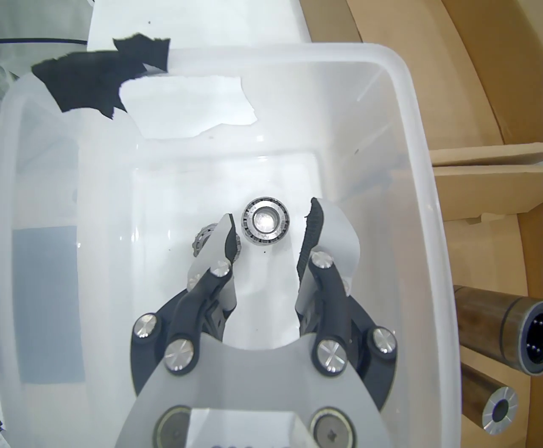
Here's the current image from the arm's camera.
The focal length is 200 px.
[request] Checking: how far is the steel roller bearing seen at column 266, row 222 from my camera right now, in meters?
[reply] 0.174 m from the camera.
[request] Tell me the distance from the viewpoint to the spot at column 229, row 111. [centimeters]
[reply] Somewhere near 12.5 cm.
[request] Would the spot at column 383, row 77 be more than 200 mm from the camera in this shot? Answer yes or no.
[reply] no
